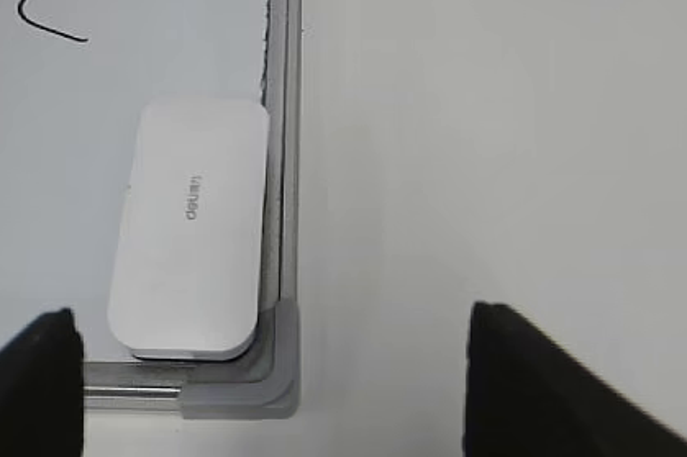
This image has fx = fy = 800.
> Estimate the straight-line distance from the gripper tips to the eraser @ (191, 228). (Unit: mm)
The gap is 244mm.
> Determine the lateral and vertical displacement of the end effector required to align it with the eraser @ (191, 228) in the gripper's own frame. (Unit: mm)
Go 32mm left and 91mm down.
